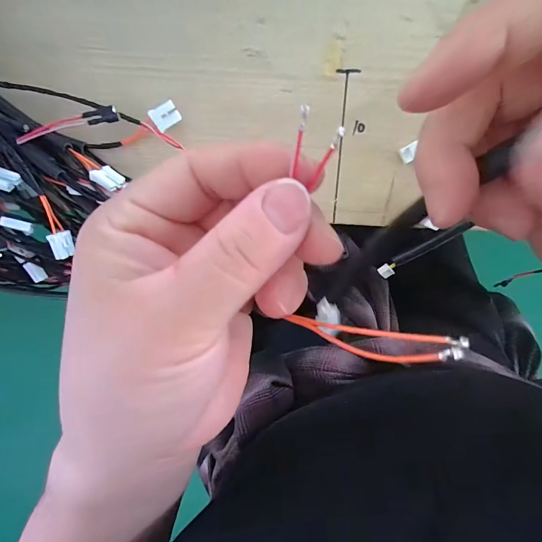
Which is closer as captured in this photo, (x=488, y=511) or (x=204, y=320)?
(x=204, y=320)

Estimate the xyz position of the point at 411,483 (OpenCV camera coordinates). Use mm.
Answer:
(92, 139, 215)

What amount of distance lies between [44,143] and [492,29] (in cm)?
25.7

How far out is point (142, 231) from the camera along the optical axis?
101 millimetres

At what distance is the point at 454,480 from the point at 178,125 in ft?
0.98

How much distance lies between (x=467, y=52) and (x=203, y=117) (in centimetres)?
19.3

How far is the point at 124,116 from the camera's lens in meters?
0.23

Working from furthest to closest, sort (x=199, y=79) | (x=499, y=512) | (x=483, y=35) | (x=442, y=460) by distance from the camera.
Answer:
(x=199, y=79), (x=442, y=460), (x=499, y=512), (x=483, y=35)

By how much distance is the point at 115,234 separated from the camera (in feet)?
0.32

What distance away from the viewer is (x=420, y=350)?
267mm

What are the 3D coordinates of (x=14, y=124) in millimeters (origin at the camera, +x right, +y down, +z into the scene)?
(-170, -97, 219)

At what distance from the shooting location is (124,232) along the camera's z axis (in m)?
0.10

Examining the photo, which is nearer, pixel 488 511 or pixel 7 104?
pixel 488 511

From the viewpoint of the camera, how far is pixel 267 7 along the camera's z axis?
0.741 ft

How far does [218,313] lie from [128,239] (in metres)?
0.04

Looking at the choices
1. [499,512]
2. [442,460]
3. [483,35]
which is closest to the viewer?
[483,35]

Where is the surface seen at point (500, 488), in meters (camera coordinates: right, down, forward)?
(0.136, 0.129, 0.196)

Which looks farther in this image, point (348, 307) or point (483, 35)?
point (348, 307)

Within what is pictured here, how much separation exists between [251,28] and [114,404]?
9.77 inches

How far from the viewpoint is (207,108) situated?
0.23 metres

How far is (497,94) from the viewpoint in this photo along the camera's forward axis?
0.09 metres

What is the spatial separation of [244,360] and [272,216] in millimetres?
71

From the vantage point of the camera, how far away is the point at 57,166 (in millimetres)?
228
